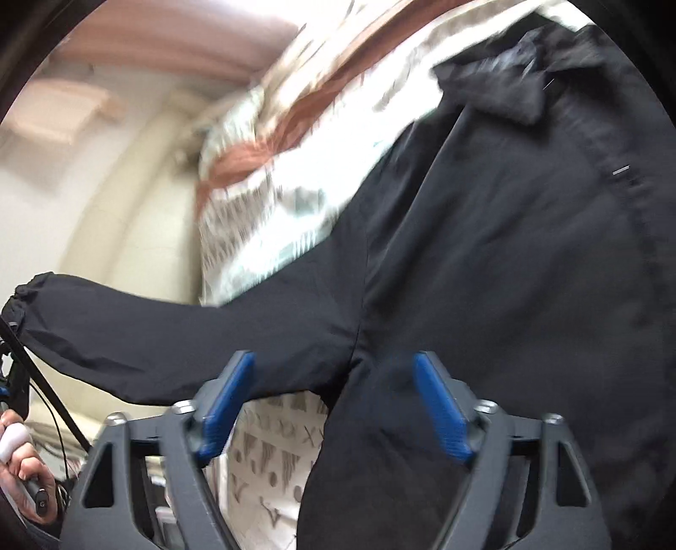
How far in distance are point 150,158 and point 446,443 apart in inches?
53.02

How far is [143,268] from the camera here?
74.0 cm

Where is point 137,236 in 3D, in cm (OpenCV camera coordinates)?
(-71.1, -18.0, 76.0)

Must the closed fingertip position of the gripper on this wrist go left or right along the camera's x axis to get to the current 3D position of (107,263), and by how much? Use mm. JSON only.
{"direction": "left", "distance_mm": 795}

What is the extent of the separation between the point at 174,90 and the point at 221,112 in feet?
1.827

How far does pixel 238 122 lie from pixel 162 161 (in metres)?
0.596

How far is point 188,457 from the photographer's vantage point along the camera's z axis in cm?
4.8

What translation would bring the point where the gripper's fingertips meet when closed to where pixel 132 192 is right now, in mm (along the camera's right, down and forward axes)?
(-828, -418, 685)

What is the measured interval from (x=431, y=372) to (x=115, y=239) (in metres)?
1.072

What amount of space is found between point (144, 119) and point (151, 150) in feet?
0.894

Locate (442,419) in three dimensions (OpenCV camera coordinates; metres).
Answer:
(0.035, 0.044, 0.077)

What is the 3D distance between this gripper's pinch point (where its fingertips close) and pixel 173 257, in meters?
0.895

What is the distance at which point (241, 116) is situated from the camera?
24.21 inches

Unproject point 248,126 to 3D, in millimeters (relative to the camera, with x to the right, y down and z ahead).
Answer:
(-242, -441, 619)

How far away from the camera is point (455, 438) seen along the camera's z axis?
6.6 centimetres

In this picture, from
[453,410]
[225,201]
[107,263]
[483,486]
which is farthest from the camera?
[107,263]

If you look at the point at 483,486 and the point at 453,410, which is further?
the point at 453,410

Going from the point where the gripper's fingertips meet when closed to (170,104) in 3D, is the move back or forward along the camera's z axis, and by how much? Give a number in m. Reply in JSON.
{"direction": "forward", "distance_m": 0.858}

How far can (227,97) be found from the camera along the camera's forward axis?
0.912 m

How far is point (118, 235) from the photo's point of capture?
0.735 meters

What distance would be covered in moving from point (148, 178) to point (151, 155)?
0.454ft

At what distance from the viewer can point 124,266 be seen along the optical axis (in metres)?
0.705

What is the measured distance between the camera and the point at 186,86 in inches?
38.29

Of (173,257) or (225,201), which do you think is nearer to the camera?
(225,201)

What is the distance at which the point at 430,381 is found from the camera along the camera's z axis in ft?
0.295

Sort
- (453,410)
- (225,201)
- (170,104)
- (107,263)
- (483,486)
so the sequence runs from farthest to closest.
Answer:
1. (170,104)
2. (107,263)
3. (225,201)
4. (453,410)
5. (483,486)

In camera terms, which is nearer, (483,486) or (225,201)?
(483,486)
